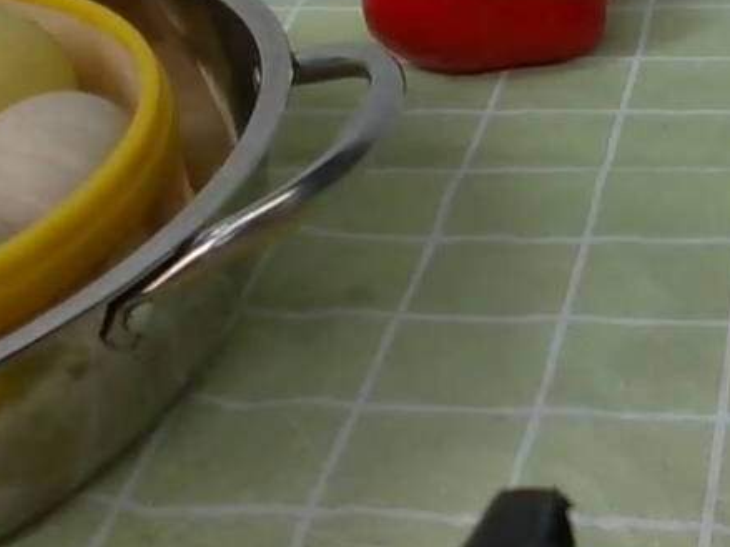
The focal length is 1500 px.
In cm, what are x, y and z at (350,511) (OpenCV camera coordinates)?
(-0.3, 5.5, 36.0)

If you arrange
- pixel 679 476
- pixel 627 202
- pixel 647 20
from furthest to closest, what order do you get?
pixel 647 20
pixel 627 202
pixel 679 476

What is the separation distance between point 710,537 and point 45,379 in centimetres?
14.5

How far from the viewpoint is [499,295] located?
0.423 metres

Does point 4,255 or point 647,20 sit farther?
point 647,20

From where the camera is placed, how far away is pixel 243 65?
42.6cm

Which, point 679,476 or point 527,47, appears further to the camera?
point 527,47

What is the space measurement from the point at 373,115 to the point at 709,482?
11.9 cm

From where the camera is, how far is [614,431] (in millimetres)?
361

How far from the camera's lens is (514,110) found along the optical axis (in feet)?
1.712

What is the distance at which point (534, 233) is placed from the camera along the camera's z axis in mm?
448

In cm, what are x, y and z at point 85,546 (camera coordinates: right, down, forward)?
(-6.2, 6.2, 37.0)

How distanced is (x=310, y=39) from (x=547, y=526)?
49.6 cm

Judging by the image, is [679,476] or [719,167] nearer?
[679,476]

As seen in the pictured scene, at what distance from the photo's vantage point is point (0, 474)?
1.146ft

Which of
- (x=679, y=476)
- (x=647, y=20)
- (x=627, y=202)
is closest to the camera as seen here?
(x=679, y=476)

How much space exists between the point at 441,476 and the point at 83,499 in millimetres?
86

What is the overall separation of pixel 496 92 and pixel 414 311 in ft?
0.455

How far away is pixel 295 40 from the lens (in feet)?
1.940

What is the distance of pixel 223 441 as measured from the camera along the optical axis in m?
0.394

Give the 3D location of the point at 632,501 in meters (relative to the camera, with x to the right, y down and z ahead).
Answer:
(0.060, 0.052, 0.340)

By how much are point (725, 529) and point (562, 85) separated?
0.239 metres

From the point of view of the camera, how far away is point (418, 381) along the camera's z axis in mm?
397
